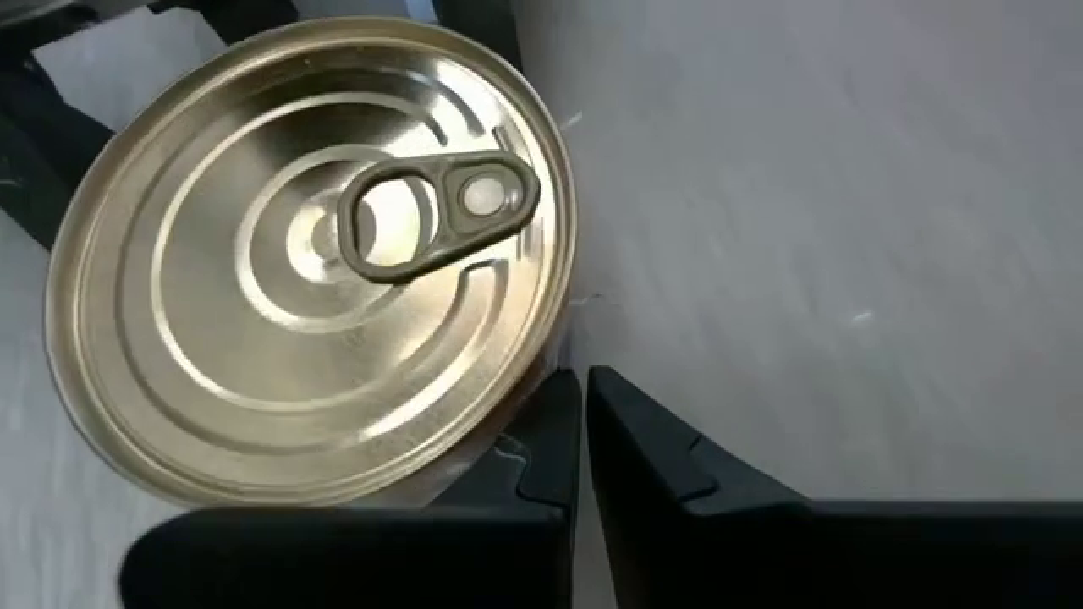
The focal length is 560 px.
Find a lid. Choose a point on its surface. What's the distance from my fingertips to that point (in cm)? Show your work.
Where the fingertips would meet: at (594, 398), depth ≈ 10.9 cm
Lid: at (347, 154), depth ≈ 10.2 cm
Forward = object depth − fingertip depth = 10.2 − 10.9 = -0.7 cm
Right of the fingertips ≈ -4.6 cm
Down from the fingertips ≈ -4.6 cm
Total distance = √(forward² + right² + down²) = √((-0.7)² + (-4.6)² + (-4.6)²) = 6.5 cm
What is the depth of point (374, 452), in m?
0.081
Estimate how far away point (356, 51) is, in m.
0.098
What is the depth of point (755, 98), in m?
0.147
